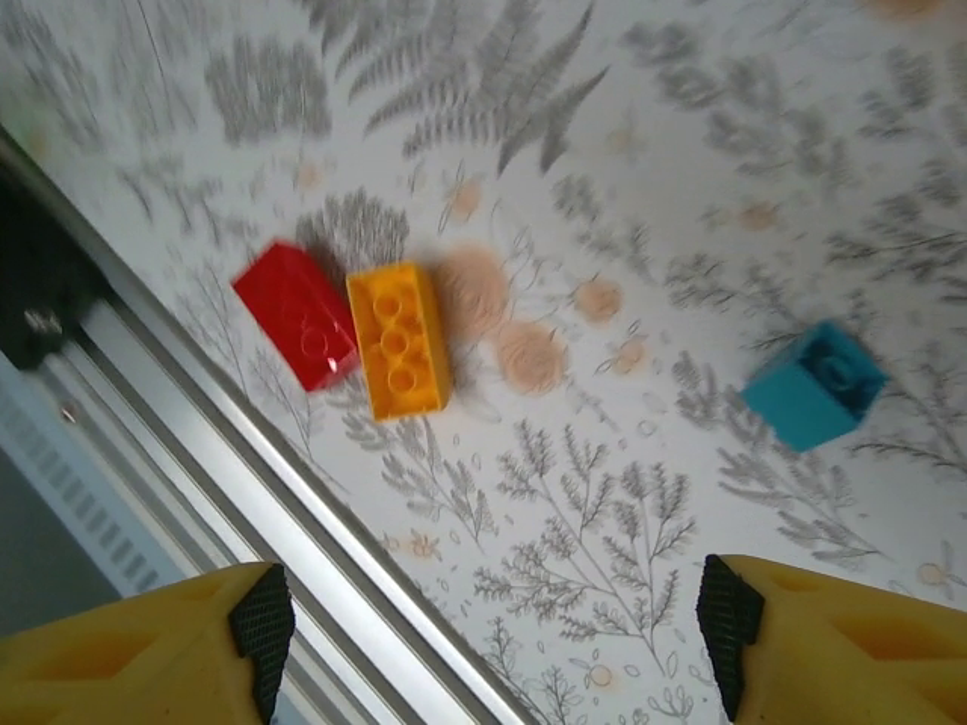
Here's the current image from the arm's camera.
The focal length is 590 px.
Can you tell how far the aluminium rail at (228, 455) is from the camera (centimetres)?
29.6 cm
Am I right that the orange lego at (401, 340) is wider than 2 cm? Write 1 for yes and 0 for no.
1
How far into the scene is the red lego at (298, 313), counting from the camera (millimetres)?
258 mm
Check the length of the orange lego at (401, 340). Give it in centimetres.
6.4 cm
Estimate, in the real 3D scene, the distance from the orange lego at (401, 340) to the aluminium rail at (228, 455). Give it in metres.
0.120 m
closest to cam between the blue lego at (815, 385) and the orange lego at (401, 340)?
The blue lego
